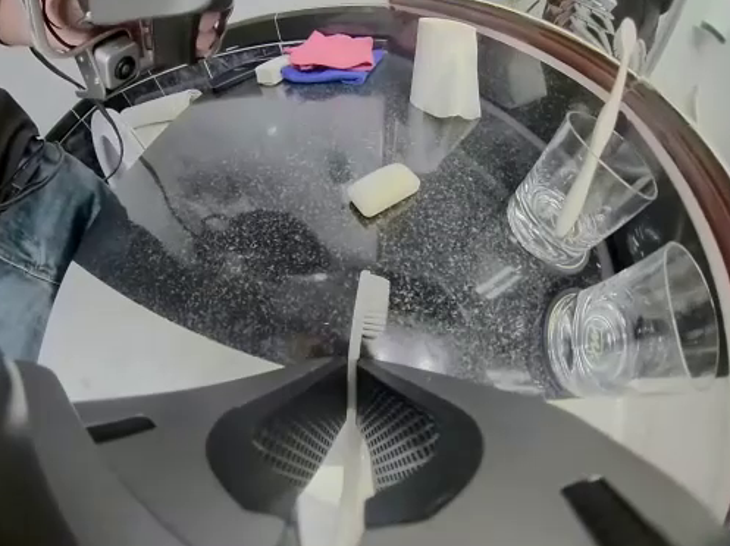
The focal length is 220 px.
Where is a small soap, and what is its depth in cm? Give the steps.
Location: (392, 182)
Opposite edges: (354, 204), (412, 172)
Size in the image = sqrt((412 - 354)^2 + (204 - 172)^2) = 66 px
Actual size ≈ 5.4 cm
Depth = focal length * actual size / size in the image = 220 * 5.4 / 66 = 18.0 cm
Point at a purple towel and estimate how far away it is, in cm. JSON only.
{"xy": [295, 75], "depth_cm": 29.5}
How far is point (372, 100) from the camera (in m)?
0.264
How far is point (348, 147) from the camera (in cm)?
21.7
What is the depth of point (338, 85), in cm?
29.3
